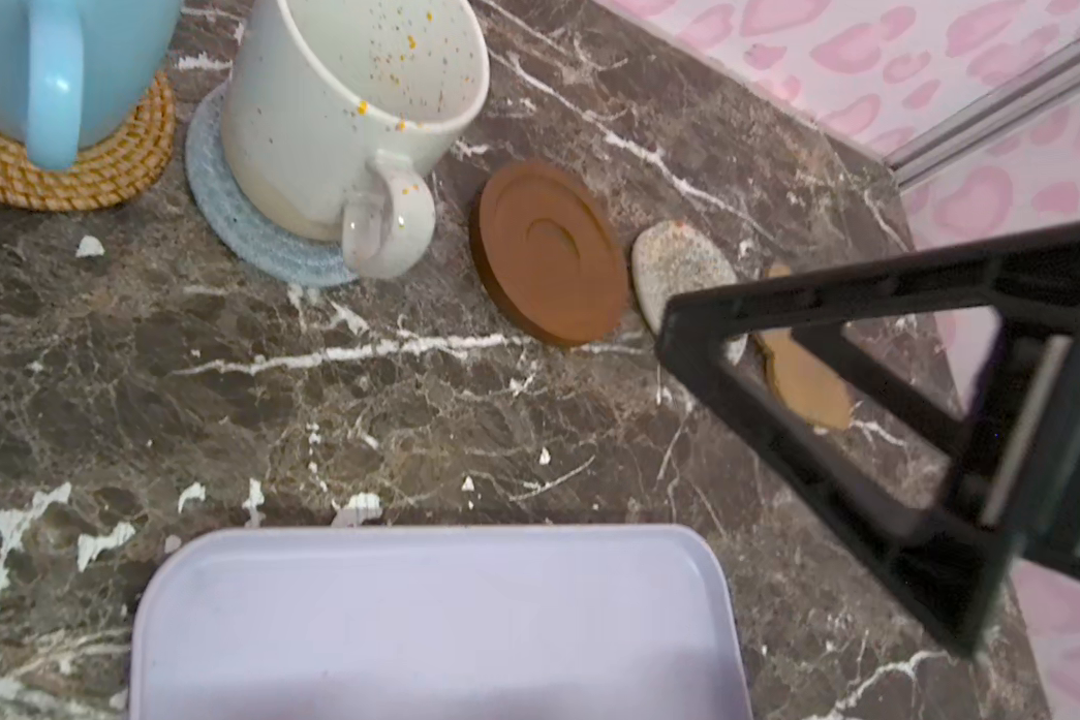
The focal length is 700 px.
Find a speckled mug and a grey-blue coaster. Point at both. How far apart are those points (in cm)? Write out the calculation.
Speckled mug: at (362, 62), depth ≈ 32.1 cm
Grey-blue coaster: at (300, 260), depth ≈ 32.0 cm
Gap across the image ≈ 9.1 cm
Depth gap = 32.1 - 32.0 = 0.1 cm
Straight-line distance = √(gap across the image² + depth gap²) = √(9.1² + 0.1²) = 9.1 cm
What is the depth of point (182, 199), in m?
0.30
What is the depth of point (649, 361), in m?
0.44
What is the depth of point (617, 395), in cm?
41.2
